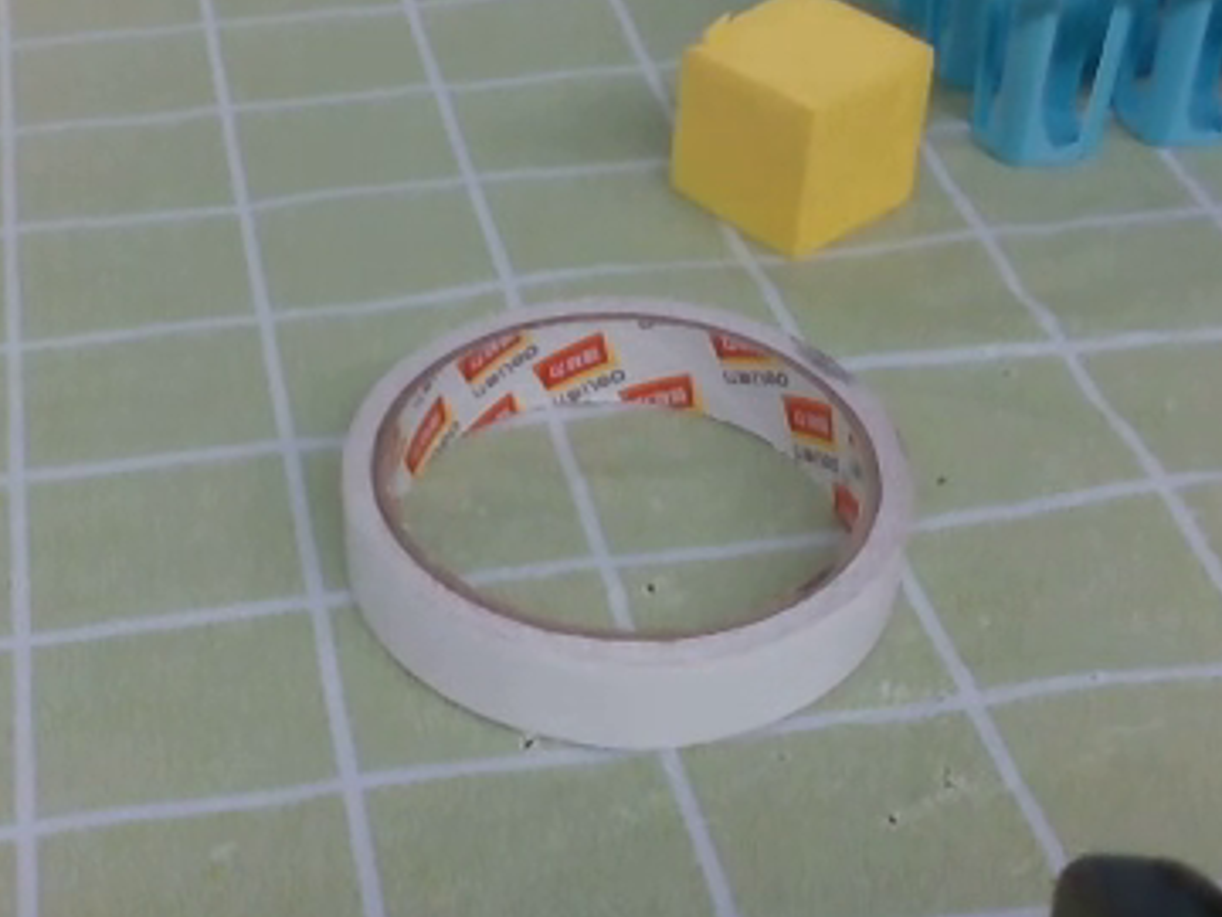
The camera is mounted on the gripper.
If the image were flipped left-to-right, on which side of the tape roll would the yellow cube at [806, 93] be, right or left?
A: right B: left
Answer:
B
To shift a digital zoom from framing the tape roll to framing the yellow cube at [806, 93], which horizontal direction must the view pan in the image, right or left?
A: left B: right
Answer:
B
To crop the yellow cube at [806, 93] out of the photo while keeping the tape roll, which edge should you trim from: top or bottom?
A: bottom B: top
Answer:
B
